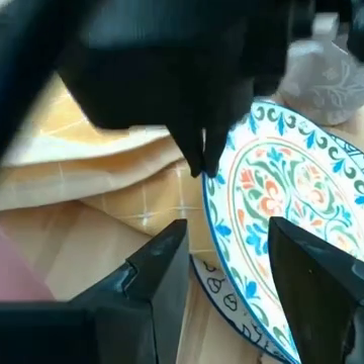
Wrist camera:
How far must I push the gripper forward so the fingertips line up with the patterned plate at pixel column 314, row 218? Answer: about 15 cm
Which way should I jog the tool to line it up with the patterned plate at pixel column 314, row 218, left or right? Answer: right
